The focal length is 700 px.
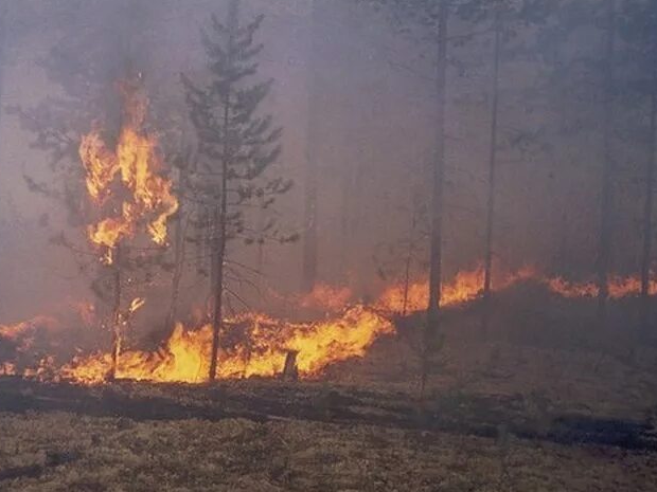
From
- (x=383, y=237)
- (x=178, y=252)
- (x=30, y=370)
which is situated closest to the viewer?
(x=30, y=370)

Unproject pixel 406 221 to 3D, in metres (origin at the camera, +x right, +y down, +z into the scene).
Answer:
(4.42, -1.40, 40.27)

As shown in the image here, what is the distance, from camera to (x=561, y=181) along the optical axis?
42.8 metres

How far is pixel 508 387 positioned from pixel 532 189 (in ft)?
88.3

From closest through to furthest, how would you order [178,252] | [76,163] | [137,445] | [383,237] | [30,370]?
[137,445] < [30,370] < [178,252] < [76,163] < [383,237]

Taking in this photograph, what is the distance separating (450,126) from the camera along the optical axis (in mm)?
41160

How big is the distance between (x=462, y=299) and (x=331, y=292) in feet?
16.6

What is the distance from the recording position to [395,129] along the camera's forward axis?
39.6m

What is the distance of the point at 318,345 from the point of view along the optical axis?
2020cm

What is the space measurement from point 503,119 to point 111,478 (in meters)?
37.0

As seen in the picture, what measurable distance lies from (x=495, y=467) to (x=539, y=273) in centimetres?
2415

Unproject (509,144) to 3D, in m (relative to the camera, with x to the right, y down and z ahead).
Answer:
(6.74, -3.81, 26.44)

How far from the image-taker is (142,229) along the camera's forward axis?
1694 cm

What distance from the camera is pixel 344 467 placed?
1176cm

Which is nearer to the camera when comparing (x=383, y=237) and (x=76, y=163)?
(x=76, y=163)

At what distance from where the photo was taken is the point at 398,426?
45.4 feet

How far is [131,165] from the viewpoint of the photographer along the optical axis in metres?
16.0

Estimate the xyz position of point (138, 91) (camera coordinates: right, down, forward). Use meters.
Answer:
(-4.50, -3.65, 16.39)

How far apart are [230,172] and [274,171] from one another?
960 inches

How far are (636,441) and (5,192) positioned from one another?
43.0m

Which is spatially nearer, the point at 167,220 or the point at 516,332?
the point at 167,220

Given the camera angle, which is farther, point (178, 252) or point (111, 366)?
point (178, 252)

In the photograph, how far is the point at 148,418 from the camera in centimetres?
1359
